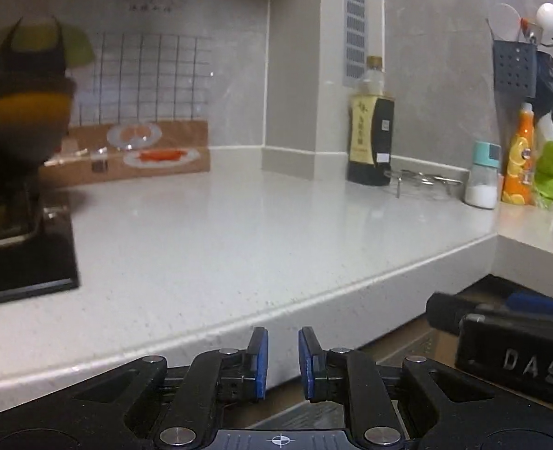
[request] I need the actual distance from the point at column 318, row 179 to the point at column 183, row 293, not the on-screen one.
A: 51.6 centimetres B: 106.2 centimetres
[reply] A
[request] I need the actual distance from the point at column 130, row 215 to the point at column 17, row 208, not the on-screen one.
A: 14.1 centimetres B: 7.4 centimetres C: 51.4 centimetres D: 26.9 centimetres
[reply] A
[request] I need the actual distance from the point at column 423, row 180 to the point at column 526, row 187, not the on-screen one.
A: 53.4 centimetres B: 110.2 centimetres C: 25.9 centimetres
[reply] C
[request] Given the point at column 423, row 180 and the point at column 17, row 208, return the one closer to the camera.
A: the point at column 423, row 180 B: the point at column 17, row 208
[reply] B
